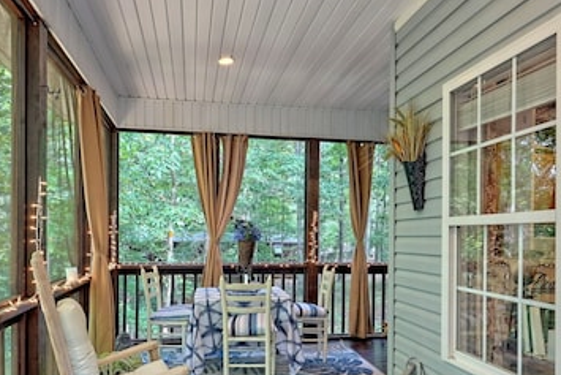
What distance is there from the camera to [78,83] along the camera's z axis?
4.06m

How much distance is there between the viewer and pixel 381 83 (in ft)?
16.8

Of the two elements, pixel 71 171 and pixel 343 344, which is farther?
pixel 343 344

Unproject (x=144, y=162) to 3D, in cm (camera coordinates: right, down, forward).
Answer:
(-172, -29, 611)

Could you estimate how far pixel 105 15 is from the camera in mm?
3619

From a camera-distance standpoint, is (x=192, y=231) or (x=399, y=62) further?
(x=192, y=231)

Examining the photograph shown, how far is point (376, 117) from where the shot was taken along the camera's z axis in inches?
248

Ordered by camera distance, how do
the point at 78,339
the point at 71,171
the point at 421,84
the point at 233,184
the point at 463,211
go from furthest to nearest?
1. the point at 233,184
2. the point at 71,171
3. the point at 421,84
4. the point at 463,211
5. the point at 78,339

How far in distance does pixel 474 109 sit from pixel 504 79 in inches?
10.7

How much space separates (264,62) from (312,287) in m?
2.89

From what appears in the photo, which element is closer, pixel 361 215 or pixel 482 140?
pixel 482 140

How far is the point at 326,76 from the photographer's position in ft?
16.4

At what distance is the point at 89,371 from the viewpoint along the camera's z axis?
217 cm

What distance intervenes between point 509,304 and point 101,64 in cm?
408

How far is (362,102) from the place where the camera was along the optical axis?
231 inches

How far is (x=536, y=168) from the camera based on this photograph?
208 centimetres

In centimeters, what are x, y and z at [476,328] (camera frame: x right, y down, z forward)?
(107, 77, 244)

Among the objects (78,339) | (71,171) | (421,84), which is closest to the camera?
(78,339)

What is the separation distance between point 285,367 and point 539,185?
10.6ft

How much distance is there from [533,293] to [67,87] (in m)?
3.55

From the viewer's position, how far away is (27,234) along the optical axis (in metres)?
2.66

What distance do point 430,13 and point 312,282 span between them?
3761 mm

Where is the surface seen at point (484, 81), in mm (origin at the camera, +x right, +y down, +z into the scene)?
(1077, -544, 2527)
